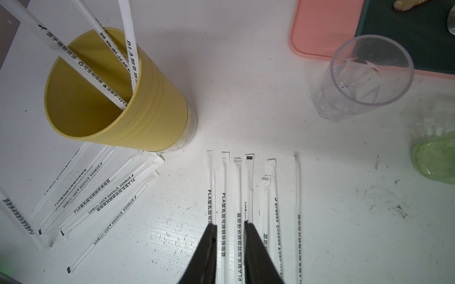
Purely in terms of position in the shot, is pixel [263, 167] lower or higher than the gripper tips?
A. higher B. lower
A.
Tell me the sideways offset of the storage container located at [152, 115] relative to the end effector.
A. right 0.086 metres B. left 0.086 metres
B.
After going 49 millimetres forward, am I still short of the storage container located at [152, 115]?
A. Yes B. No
A.
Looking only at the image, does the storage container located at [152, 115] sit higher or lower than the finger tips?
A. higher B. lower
A.
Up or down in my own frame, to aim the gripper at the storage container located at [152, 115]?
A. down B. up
B.
